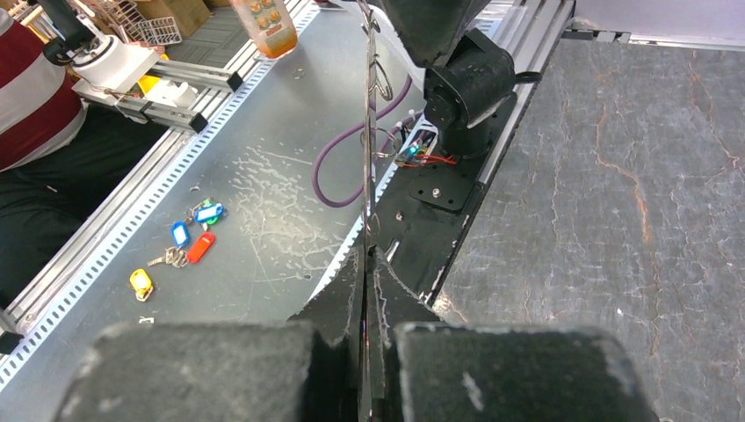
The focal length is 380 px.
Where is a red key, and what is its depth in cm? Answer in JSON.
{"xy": [206, 241], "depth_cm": 53.1}
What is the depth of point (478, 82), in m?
0.365
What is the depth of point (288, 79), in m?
0.680
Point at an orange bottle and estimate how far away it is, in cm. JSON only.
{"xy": [278, 25], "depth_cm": 66.9}
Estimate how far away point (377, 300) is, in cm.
9.1
